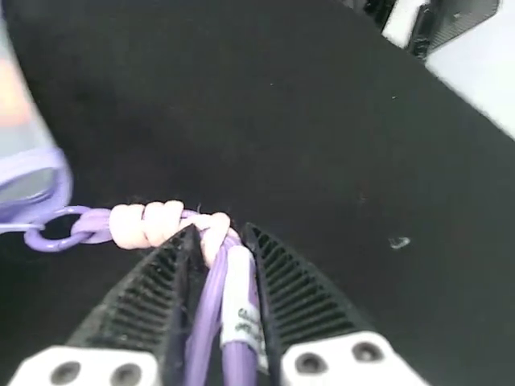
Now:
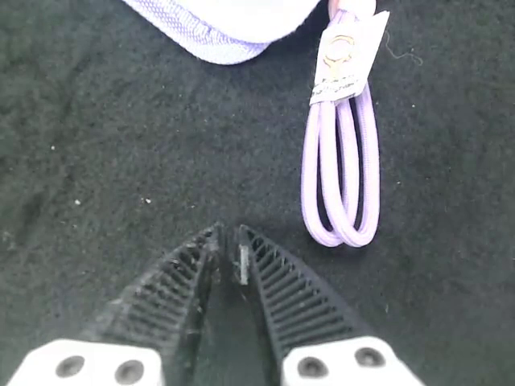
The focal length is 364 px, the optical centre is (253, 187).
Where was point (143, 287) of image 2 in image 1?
on the gripper
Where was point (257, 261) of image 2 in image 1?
on the gripper
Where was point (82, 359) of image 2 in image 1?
on the gripper
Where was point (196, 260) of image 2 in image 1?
on the gripper
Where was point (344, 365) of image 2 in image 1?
on the gripper
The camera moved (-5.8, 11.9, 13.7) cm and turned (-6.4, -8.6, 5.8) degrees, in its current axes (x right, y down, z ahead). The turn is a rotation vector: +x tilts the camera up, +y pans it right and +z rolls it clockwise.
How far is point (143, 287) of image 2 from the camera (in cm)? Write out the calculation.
Match in image 1: it moves with the camera, so can't triangulate
Depth: about 9.9 cm
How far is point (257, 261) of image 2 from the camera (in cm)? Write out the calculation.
Match in image 1: it moves with the camera, so can't triangulate
Depth: about 11.5 cm
